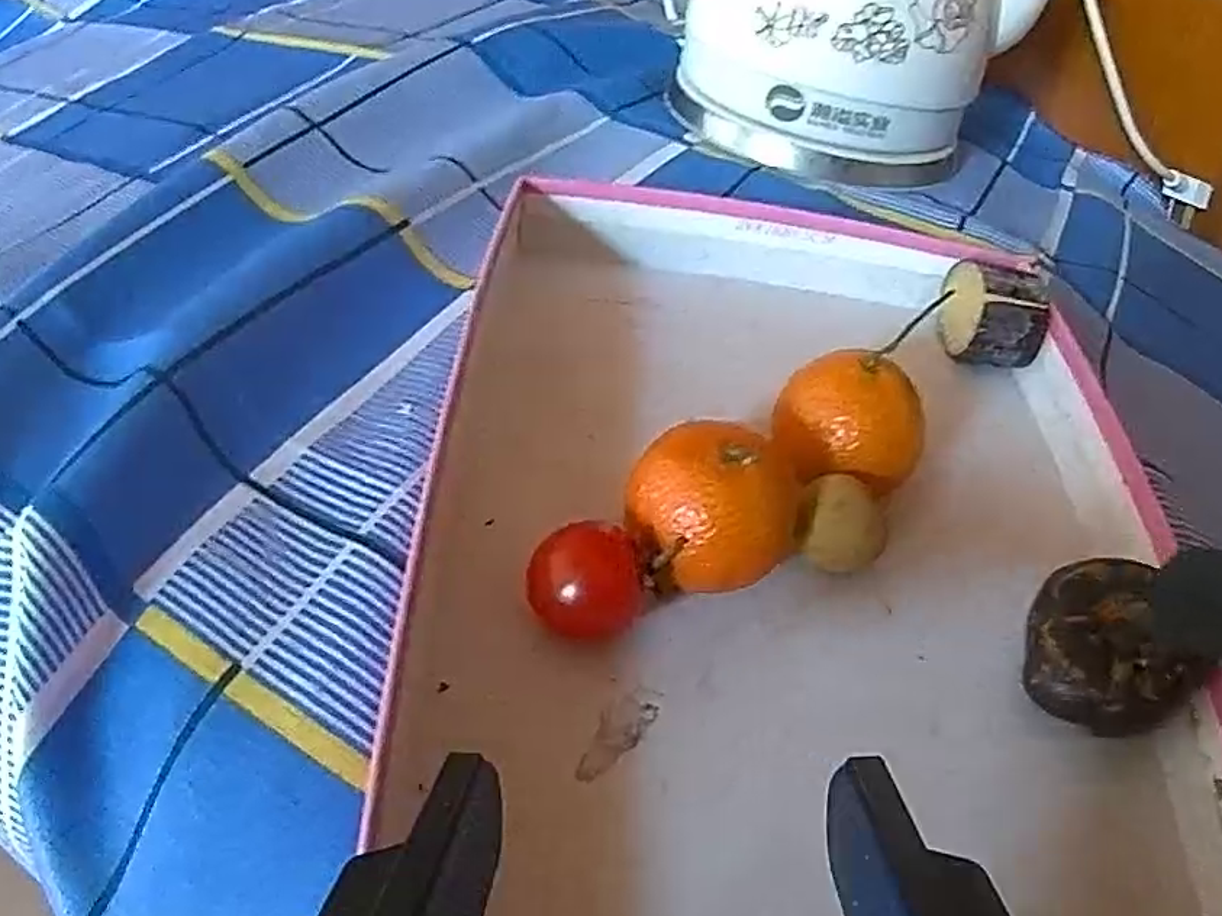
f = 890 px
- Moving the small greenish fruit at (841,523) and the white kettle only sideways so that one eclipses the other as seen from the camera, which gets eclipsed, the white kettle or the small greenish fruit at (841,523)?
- The white kettle
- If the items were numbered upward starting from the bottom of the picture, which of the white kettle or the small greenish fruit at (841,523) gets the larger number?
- The white kettle
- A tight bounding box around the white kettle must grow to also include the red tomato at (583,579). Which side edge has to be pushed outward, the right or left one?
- Left
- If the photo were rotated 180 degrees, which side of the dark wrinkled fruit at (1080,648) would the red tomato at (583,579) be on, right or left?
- Right
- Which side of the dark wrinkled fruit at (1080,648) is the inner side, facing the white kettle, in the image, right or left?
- Left
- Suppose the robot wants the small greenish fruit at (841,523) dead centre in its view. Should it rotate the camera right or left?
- Right
